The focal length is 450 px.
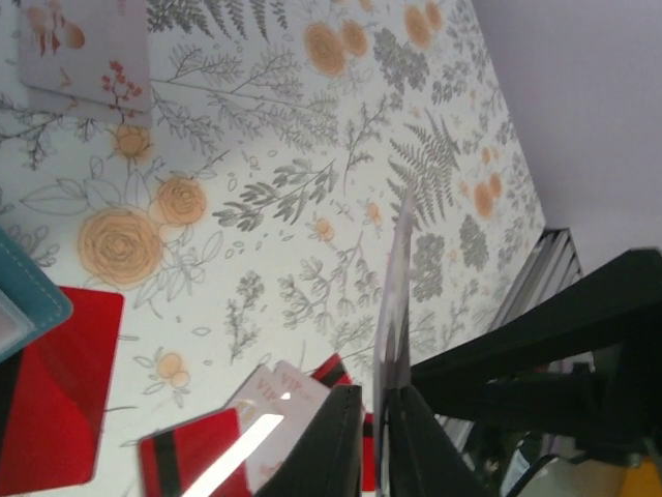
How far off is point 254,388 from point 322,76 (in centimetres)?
22.8

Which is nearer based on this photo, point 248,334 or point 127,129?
point 127,129

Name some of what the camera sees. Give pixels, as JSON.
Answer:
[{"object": "thin white plastic card", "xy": [395, 290]}]

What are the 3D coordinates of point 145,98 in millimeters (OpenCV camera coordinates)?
(-98, -79, 245)

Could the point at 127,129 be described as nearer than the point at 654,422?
No

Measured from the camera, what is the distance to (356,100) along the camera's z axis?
0.364 metres

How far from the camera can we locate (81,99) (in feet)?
0.737

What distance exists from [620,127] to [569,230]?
0.173 metres

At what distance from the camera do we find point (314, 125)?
33.0 centimetres

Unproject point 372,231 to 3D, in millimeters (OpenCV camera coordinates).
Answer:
(34, -14, 360)

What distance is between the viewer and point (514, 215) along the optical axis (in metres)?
0.547

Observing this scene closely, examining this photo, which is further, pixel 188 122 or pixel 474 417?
pixel 188 122

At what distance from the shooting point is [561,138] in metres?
0.601

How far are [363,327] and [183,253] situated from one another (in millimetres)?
150

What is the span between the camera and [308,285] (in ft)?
1.015

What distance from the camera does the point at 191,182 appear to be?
26.0 centimetres

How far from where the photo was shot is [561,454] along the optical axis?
0.501m

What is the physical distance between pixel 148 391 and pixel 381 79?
30.3 centimetres
